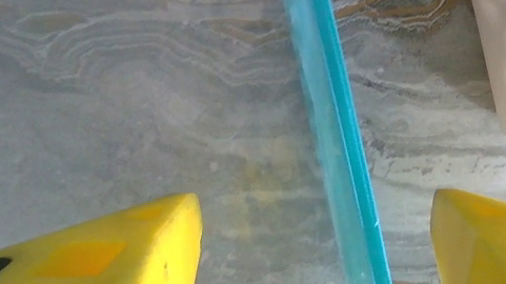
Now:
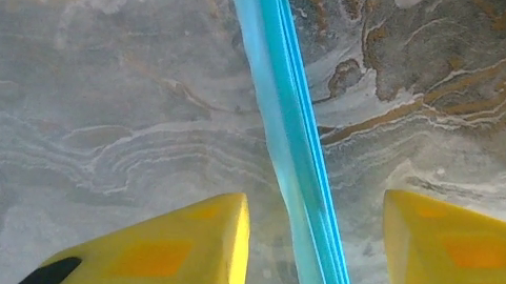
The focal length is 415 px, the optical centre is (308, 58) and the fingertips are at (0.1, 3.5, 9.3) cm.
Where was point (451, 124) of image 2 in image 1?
[390, 26]
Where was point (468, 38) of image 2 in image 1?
out of view
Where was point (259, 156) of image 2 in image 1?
[212, 48]
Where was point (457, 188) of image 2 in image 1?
[395, 87]
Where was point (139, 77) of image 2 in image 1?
out of view
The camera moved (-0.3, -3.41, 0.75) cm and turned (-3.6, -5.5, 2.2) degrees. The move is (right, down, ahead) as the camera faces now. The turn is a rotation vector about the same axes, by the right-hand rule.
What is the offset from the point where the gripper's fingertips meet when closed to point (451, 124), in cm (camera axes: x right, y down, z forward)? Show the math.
Same point in image 1: (390, 26)
Lens distortion: small
Without the rotation = (390, 26) rotated by (3.6, 5.5, -2.2) degrees = (431, -6)
Shift in y = -6 - 124 = -130 px
Pixels from centre = -6 - 58 = -64 px
Depth = (focal length * move down - pixels from centre * move ahead) / shift = (415 * (-3.41) - (-64) * 0.75) / (-130) = (-1415.15 - (-48)) / (-130) = -1367.15 / (-130) = 10.5 cm
Right of the camera = (x - centre x) * depth / focal length = (451 - 308) * 10.5 / 415 = 3.6 cm
Down from the camera = (y - centre y) * depth / focal length = (124 - 58) * 10.5 / 415 = 1.7 cm
Offset = (right, down, depth) - fingertips = (3.6, 1.7, 10.5) - (0.1, 3.5, 9.3) = (3.5, -1.8, 1.2) cm
Between the fingers? no
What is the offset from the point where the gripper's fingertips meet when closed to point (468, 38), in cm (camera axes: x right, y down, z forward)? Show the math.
Same point in image 1: out of view, so can't triangulate
Depth by eye: about 10.2 cm
Right of the camera = (x - centre x) * depth / focal length = (468 - 308) * 10.2 / 415 = 3.9 cm
Down from the camera = (y - centre y) * depth / focal length = (38 - 58) * 10.2 / 415 = -0.5 cm
Offset = (right, down, depth) - fingertips = (3.9, -0.5, 10.2) - (0.1, 3.5, 9.3) = (3.8, -4.0, 0.9) cm
Between the fingers? no
